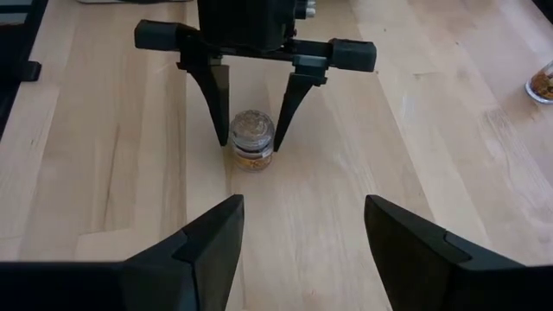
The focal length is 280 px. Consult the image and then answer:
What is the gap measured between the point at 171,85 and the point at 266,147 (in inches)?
6.19

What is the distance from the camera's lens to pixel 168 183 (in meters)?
0.269

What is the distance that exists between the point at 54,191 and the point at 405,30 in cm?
46.3

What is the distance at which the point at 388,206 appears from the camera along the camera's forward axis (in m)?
0.092

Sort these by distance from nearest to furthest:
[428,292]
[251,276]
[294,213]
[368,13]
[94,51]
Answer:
[428,292]
[251,276]
[294,213]
[94,51]
[368,13]

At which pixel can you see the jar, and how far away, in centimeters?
(252, 139), 23.4 centimeters

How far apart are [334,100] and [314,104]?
26 mm

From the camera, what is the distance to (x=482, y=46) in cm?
38.5

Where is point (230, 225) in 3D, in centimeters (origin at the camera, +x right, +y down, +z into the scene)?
(-1.4, 2.0, 8.3)

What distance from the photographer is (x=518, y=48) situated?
0.387m

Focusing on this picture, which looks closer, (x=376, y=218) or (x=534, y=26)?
(x=376, y=218)

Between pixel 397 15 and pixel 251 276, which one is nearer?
pixel 251 276

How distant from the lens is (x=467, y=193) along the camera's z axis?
283 millimetres

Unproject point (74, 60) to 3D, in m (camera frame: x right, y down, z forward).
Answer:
(-0.244, -0.116, 0.331)

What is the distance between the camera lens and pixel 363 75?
1.138 ft

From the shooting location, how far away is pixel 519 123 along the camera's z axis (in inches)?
12.87

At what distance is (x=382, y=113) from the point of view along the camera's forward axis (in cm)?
32.2

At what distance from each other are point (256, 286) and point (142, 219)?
119 millimetres
